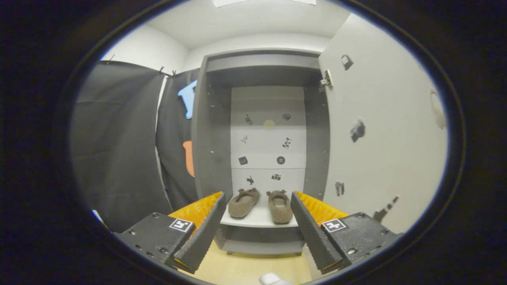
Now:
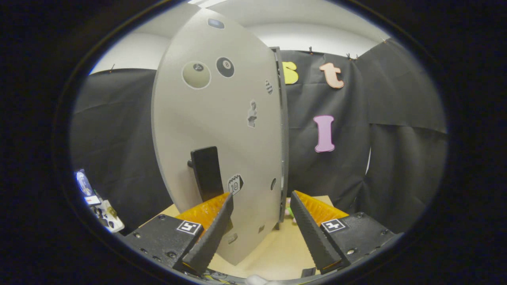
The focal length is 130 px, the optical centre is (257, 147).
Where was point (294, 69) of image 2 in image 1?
hidden
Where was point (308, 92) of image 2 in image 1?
hidden
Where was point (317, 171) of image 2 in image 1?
hidden
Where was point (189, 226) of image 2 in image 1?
on the gripper
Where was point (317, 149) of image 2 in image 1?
hidden
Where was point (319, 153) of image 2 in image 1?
hidden
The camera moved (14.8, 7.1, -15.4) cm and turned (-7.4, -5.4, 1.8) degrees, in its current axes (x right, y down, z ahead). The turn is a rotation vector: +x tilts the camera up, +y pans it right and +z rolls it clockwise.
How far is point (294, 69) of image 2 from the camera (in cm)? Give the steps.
Match in image 1: hidden, so can't triangulate
Depth ≈ 85.2 cm
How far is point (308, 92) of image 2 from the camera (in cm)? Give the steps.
Match in image 1: hidden, so can't triangulate
Depth ≈ 86.8 cm
